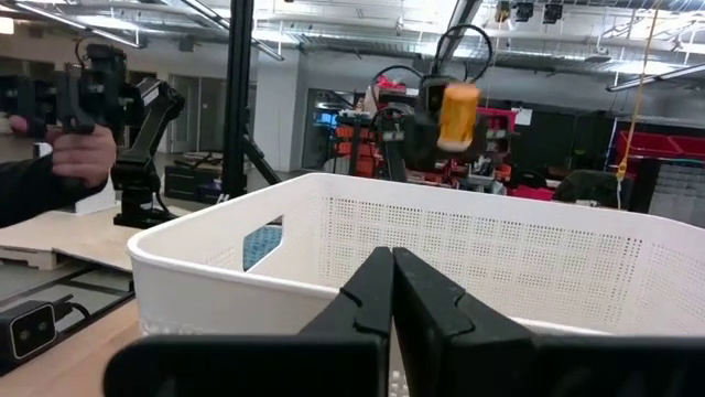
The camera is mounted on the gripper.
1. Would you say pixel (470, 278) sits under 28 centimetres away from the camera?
No
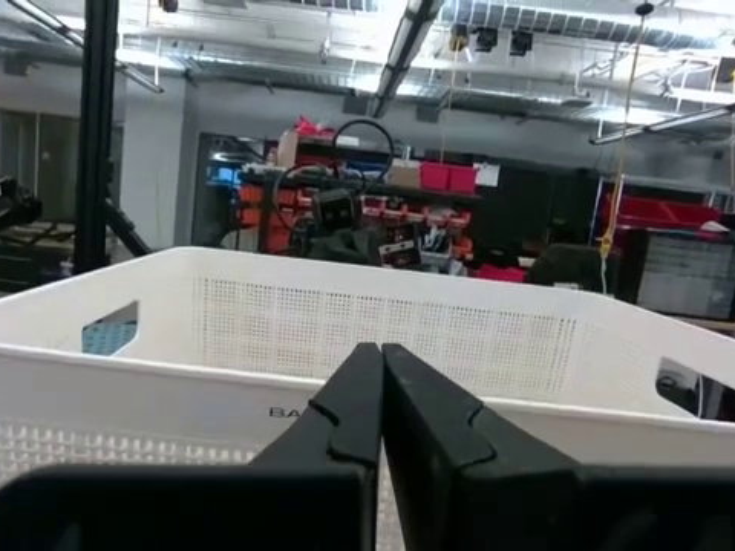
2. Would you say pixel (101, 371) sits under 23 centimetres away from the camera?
Yes
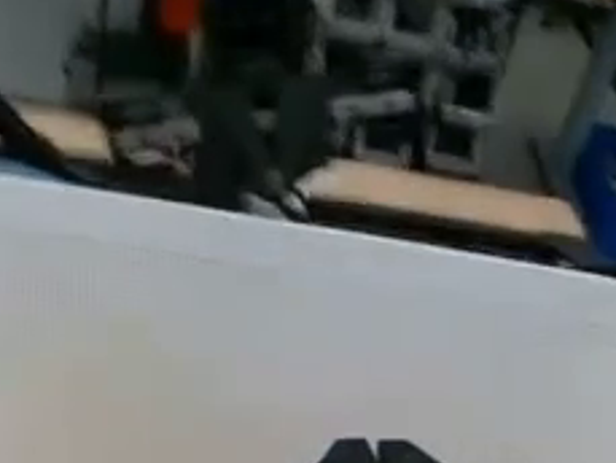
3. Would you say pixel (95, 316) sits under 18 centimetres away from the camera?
No
